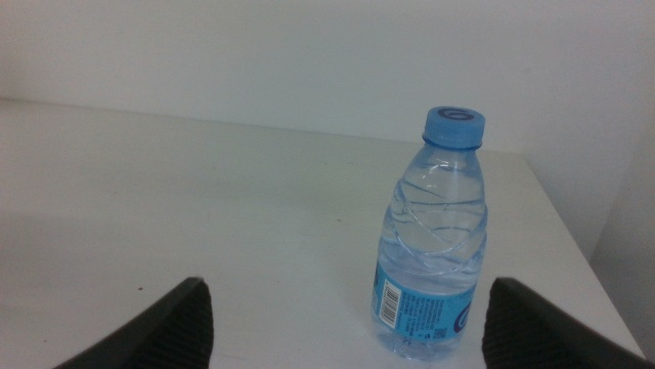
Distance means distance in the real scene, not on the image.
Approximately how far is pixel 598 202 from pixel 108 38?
0.71m

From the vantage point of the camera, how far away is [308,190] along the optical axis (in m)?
0.51

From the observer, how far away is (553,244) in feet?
1.46

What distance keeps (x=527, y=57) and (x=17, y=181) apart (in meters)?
0.60

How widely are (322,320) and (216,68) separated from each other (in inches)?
16.11

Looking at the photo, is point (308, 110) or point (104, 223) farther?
point (308, 110)

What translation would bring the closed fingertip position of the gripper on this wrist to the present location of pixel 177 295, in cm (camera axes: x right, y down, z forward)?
(-3.9, -0.8, -1.6)

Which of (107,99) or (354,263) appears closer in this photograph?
(354,263)

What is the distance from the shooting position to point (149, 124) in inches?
25.37

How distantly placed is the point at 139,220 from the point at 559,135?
1.756ft

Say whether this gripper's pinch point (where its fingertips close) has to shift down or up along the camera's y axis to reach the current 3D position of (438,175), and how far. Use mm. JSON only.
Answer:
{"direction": "up", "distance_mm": 38}

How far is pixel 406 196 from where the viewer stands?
10.36 inches

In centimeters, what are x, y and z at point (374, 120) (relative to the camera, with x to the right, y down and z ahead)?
(7.4, -9.2, 63.9)

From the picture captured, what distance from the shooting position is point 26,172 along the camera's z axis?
1.627 feet

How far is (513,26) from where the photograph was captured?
0.57m

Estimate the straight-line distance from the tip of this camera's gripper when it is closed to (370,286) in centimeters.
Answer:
25.8

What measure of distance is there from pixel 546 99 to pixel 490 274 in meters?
0.32

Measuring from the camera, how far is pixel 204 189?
1.620 ft

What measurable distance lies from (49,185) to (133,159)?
93 millimetres

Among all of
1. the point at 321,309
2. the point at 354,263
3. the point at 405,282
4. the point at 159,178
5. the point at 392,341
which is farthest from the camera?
the point at 159,178

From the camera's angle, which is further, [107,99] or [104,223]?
[107,99]

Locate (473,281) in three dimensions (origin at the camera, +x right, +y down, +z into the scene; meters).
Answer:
(0.090, 0.056, 0.274)

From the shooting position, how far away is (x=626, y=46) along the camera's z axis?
1.859ft

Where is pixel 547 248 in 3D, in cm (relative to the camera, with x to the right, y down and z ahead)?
(21.4, 5.8, 43.9)

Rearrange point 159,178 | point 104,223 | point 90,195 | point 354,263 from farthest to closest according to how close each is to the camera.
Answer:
point 159,178
point 90,195
point 104,223
point 354,263

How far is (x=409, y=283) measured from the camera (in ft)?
0.90

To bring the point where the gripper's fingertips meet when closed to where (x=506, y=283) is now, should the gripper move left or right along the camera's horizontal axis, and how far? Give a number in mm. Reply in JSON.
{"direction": "right", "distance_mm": 36}
